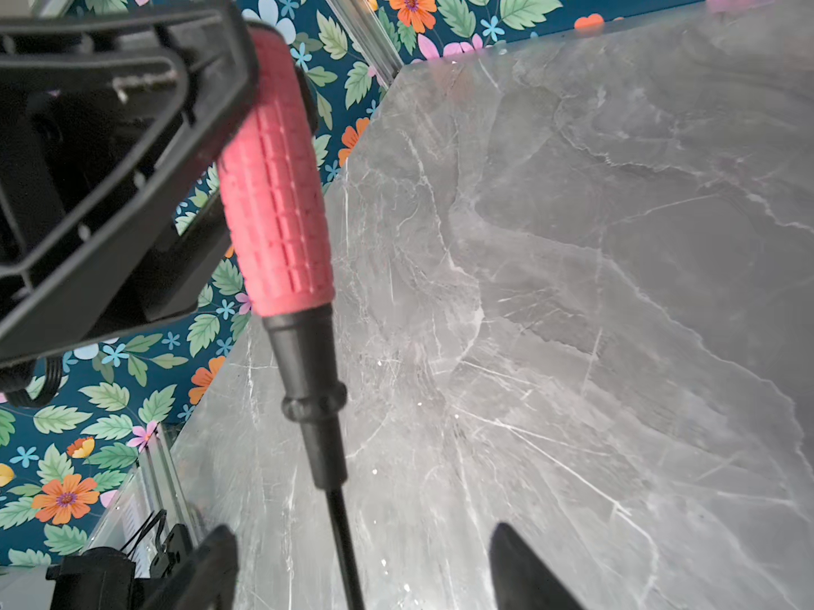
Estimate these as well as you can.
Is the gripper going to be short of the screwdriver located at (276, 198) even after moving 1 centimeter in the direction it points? Yep.
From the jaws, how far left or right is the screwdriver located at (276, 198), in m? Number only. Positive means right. -0.016
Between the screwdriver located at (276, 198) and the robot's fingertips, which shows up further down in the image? The robot's fingertips.
